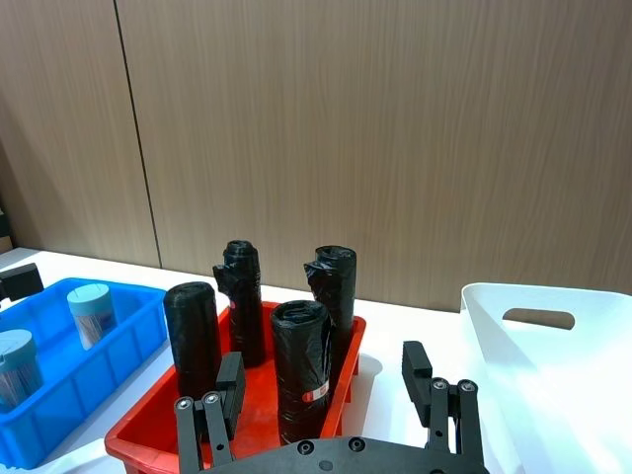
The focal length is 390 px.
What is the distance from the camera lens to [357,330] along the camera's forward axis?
0.44 metres

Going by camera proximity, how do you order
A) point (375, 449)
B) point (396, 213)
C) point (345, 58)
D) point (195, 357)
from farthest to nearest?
point (396, 213) → point (345, 58) → point (195, 357) → point (375, 449)

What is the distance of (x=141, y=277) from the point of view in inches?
28.70

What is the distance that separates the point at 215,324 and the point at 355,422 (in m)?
0.18

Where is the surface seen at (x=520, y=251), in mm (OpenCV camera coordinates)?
(285, 19, 535)

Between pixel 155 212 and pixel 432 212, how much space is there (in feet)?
1.60

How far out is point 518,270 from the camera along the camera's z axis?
0.55m

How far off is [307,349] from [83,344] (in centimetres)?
37.6

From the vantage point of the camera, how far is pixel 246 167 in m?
0.63

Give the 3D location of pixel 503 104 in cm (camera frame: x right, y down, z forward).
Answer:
(23.4, -16.6, 48.0)

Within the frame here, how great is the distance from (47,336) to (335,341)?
0.41 meters

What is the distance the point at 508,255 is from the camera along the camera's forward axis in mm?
543

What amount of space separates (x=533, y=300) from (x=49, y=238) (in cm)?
90.5

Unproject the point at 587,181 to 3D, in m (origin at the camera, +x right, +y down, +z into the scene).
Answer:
(0.338, -0.070, 0.478)

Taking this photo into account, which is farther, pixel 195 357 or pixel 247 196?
pixel 247 196

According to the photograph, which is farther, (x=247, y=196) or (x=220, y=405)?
(x=247, y=196)

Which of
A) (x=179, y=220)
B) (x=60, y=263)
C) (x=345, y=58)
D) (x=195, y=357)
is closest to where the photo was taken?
(x=195, y=357)

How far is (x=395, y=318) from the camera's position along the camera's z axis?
1.948 feet

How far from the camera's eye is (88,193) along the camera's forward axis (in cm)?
74.7

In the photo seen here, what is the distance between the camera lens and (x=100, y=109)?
2.205 ft

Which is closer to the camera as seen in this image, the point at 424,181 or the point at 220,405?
the point at 220,405

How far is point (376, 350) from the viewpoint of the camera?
0.52 meters

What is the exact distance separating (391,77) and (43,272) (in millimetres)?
730
